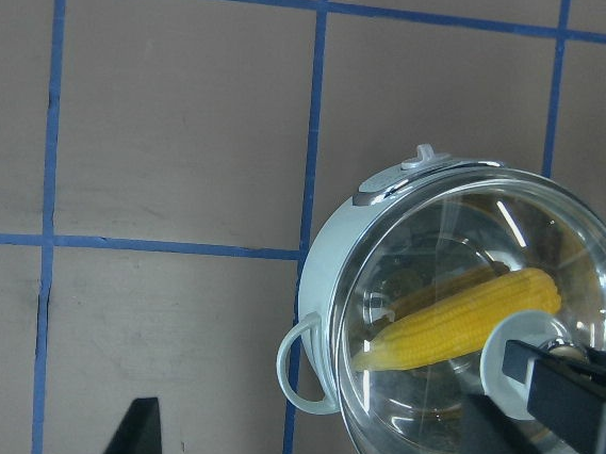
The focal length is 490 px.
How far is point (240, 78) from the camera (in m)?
0.461
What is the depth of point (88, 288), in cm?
45.9
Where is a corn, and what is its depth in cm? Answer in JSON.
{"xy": [453, 328], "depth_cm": 39.8}
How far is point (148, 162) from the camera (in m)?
0.458
